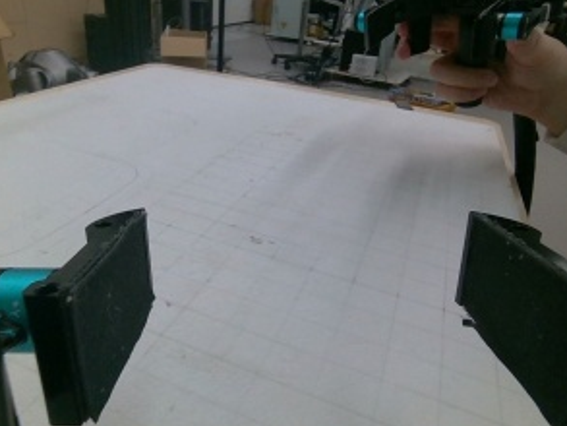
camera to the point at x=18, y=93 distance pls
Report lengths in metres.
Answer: 2.194 metres
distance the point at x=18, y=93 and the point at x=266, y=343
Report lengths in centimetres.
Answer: 255.9 centimetres
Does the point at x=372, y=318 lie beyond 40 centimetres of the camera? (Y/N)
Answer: N
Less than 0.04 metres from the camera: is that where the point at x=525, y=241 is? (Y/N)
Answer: N
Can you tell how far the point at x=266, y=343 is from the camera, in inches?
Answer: 7.5 inches
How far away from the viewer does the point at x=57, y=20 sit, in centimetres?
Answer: 273.9 centimetres
